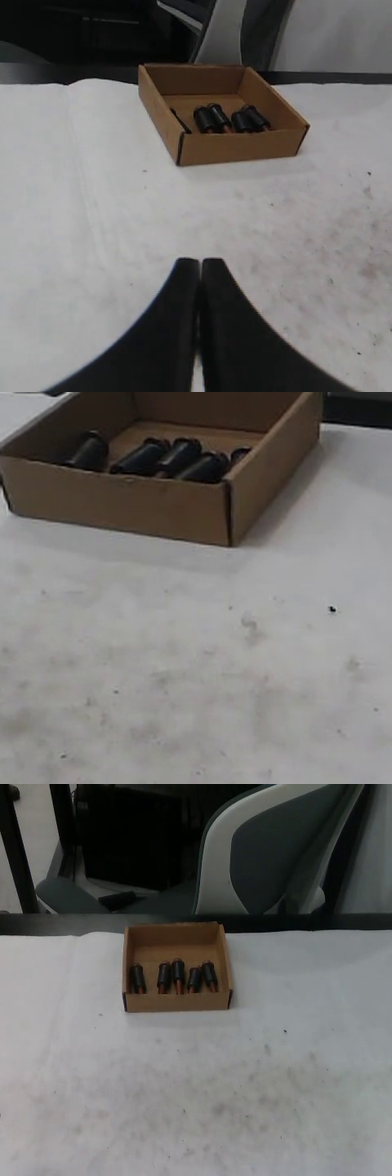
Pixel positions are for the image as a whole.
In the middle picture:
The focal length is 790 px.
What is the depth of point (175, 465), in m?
0.499
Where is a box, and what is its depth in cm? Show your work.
Position in the image: (116, 502)
Edges: (18, 429), (299, 466)
Span in pixels = sqrt((299 - 18)^2 + (466 - 429)^2) = 283 px
Physical span ≈ 17.3 cm
Distance = focal length * physical span / span in pixels = 790 * 17.3 / 283 = 48.3 cm
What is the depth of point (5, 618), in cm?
40.6
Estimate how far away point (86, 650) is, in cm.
38.1
